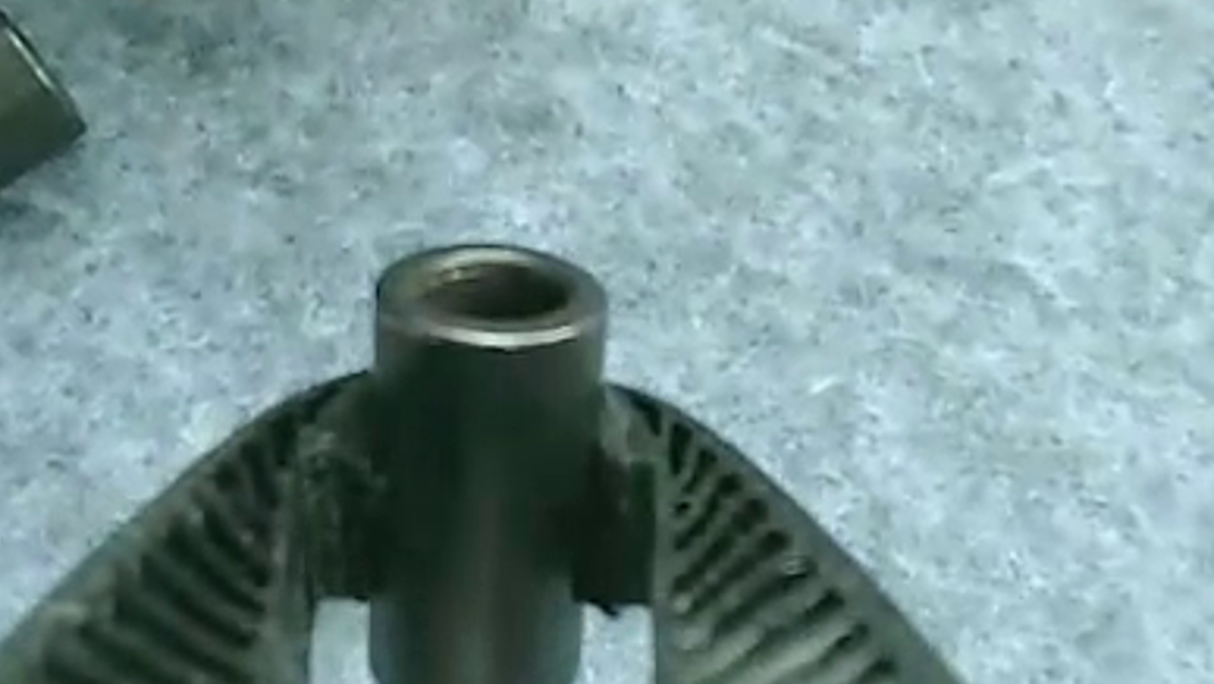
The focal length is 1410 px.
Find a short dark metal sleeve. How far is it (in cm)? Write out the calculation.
Location: (484, 390)
Edges: (384, 486), (588, 486)
Size in pixels = 588 − 384 = 204 px
Physical size ≈ 1.6 cm
Distance from the camera = focal length × physical size / size in pixels = 1410 × 1.6 / 204 = 11.1 cm
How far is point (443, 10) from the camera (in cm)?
18.5
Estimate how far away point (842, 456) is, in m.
0.17
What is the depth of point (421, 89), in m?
0.18
